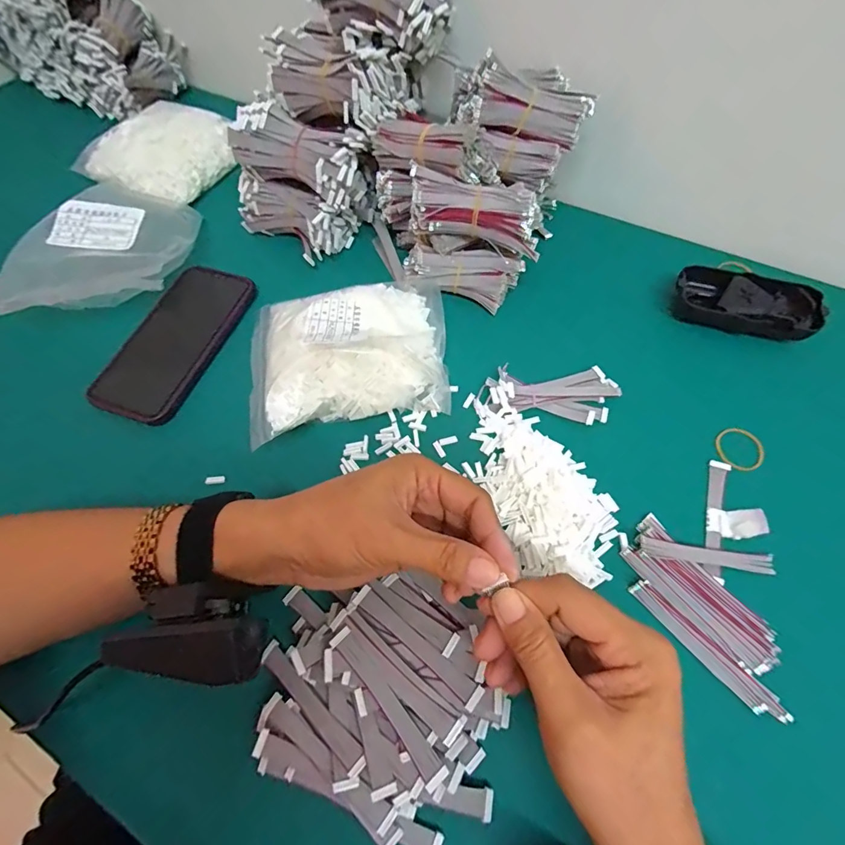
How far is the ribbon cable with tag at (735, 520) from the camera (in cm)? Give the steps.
Edge pixels: (730, 463), (724, 583)
Actual size: about 8.1 cm
Size in pixels = sqrt((730 - 724)^2 + (583 - 463)^2) = 120 px
Focal length: about 430 px
Distance = focal length * actual size / size in pixels = 430 * 8.1 / 120 = 29.0 cm
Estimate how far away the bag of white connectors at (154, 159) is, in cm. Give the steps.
Edge pixels: (103, 133), (234, 167)
Actual size: about 15.4 cm
Size in pixels = sqrt((234 - 103)^2 + (167 - 133)^2) = 135 px
Distance = focal length * actual size / size in pixels = 430 * 15.4 / 135 = 49.1 cm
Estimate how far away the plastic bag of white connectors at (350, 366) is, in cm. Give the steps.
Edge pixels: (251, 378), (444, 341)
Actual size: about 15.8 cm
Size in pixels = sqrt((444 - 251)^2 + (378 - 341)^2) = 197 px
Distance = focal length * actual size / size in pixels = 430 * 15.8 / 197 = 34.5 cm
